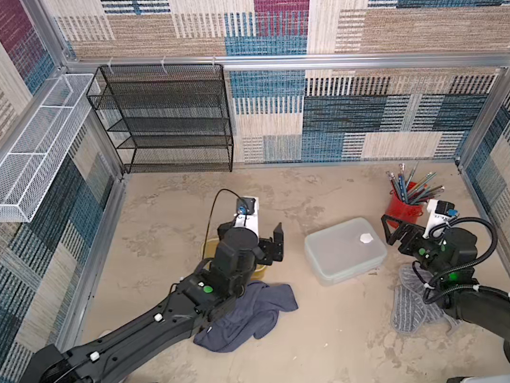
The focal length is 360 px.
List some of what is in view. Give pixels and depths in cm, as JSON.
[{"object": "black mesh shelf rack", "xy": [153, 117], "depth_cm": 111.3}]
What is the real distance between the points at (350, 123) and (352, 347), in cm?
67.0
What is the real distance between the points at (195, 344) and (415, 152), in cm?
93.1
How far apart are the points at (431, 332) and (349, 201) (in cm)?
43.7
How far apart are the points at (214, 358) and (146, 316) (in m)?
0.383
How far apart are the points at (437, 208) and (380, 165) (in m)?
0.461
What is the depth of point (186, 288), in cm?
58.7
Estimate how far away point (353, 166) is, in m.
1.243
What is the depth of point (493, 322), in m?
0.572
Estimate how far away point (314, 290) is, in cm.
94.9
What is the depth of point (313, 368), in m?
0.822
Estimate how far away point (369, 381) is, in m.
0.810
